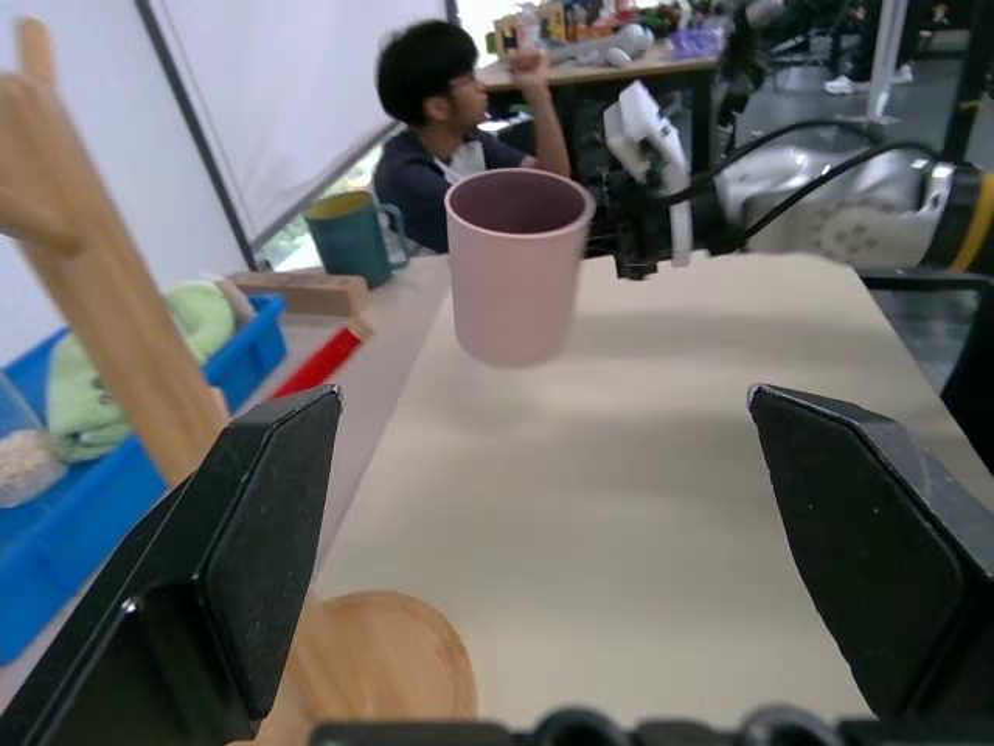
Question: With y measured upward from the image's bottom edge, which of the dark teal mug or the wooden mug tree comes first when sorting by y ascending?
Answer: the wooden mug tree

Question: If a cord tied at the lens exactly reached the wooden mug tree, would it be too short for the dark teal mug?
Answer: yes

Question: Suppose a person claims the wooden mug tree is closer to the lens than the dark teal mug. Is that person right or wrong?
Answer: right

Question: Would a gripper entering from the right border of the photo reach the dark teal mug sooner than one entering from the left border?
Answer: no

